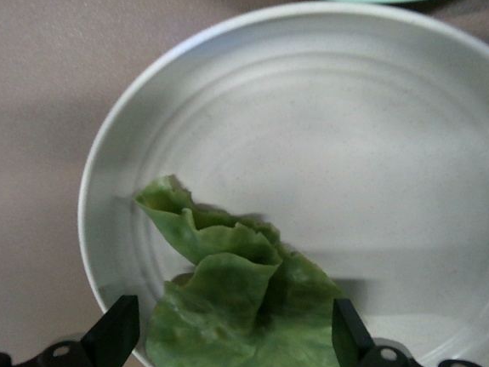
To narrow the gripper's gap from the beige plate @ column 365, row 151, is a move to the left or to the right needed?
Right.
Horizontally, relative to the lettuce @ column 237, row 313, is the beige plate @ column 365, row 151 left or right in the picture?
Right.
For the beige plate @ column 365, row 151 to reach the lettuce @ column 237, row 313, which vertical direction in the image does it need to move?
Down.
